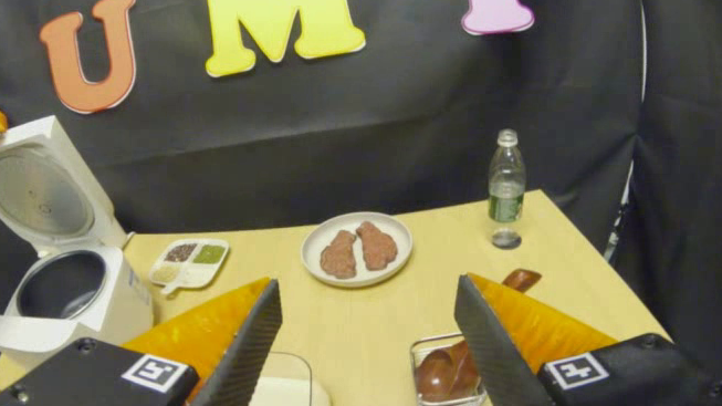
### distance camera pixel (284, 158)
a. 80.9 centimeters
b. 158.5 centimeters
a.

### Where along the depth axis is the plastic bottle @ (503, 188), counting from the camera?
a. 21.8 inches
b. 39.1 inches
a.

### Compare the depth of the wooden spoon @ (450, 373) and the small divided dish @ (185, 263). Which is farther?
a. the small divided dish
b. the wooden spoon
a.

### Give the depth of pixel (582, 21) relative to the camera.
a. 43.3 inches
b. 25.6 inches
b.

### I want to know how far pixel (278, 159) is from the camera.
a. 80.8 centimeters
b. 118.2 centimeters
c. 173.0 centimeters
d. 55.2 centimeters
a.

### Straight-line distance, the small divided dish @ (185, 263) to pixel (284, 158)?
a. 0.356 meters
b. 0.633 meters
a.

